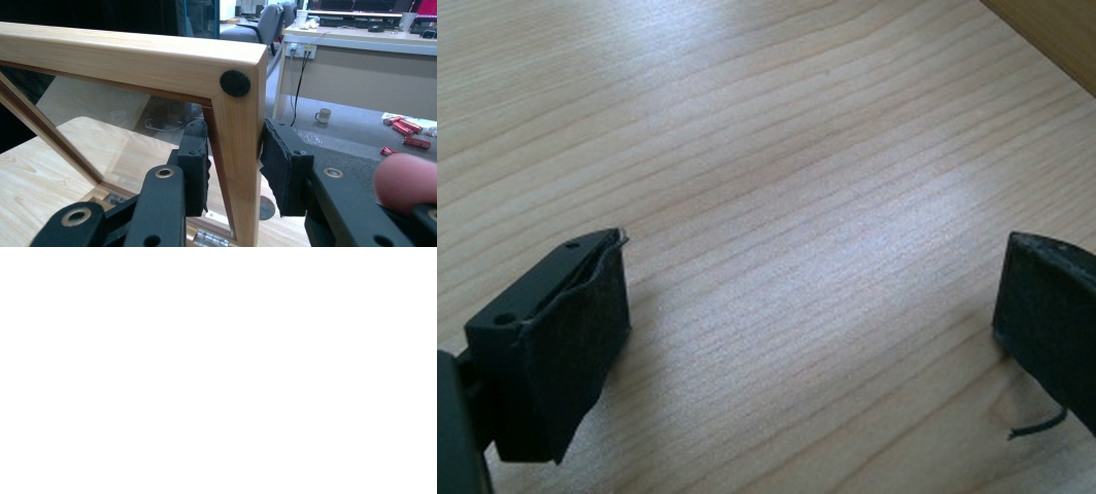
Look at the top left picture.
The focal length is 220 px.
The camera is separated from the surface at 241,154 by 0.097 m.
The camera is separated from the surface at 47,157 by 0.475 m.
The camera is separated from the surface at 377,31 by 1.275 m.
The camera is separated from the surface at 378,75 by 1.240 m.
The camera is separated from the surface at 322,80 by 1.384 m.
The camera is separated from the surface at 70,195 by 0.390 m.
